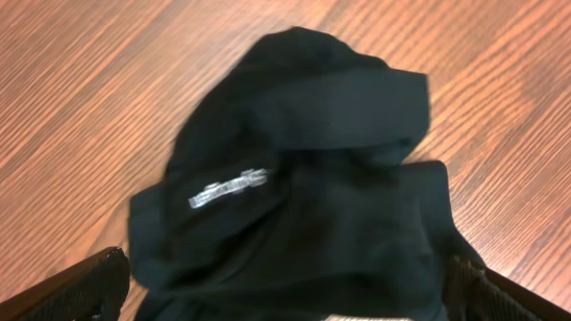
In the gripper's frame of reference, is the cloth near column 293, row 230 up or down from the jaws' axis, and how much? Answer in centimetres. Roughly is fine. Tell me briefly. You'd move 7 centimetres down.
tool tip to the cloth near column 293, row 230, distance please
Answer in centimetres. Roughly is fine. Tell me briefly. I estimate 12 centimetres.
